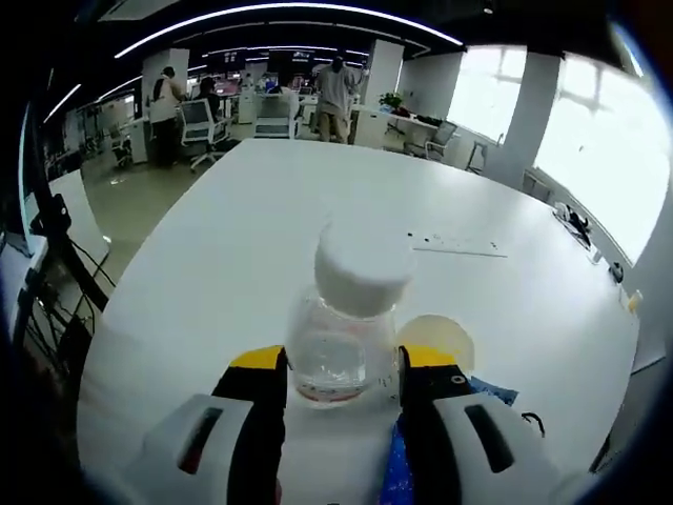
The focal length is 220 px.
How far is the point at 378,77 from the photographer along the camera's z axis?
4.172 meters

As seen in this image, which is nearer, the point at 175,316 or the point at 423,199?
the point at 175,316

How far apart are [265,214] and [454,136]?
11.265 feet

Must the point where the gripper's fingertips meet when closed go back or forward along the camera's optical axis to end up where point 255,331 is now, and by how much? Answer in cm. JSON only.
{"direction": "forward", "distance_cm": 9.1}

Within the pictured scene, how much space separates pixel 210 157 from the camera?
2.186m

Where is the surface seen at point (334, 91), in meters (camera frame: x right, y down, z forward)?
(-0.094, -1.807, 2.046)

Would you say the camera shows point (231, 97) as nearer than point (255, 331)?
No

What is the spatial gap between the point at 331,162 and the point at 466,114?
13.175 feet

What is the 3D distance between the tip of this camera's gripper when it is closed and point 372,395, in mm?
113

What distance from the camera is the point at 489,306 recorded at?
290mm

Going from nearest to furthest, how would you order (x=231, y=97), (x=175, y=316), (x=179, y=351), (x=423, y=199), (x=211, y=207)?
(x=179, y=351) < (x=175, y=316) < (x=211, y=207) < (x=423, y=199) < (x=231, y=97)

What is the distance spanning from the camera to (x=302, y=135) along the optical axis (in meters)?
2.599

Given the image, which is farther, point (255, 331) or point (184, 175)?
point (184, 175)

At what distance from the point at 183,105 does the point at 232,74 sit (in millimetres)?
1028

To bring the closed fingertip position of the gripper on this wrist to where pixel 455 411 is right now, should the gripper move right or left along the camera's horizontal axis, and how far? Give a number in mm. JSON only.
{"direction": "right", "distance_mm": 36}

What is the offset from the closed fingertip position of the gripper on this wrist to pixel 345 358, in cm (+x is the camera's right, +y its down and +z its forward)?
(0.3, -0.7, -4.3)

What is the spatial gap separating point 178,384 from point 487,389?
0.321 meters

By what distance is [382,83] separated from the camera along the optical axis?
14.027 ft

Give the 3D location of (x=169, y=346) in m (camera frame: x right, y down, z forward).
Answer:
(-0.193, 0.107, 0.172)

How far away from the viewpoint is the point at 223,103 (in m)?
2.305

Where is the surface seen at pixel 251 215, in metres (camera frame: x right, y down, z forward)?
(-0.163, -0.063, 0.369)

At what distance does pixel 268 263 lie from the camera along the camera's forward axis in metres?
0.292

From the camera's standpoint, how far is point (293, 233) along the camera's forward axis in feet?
1.146

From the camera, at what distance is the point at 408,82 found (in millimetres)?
4688

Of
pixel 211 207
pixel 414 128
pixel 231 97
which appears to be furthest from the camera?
pixel 414 128

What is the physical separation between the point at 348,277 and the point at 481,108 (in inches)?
167.06

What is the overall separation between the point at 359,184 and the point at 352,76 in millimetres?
2261
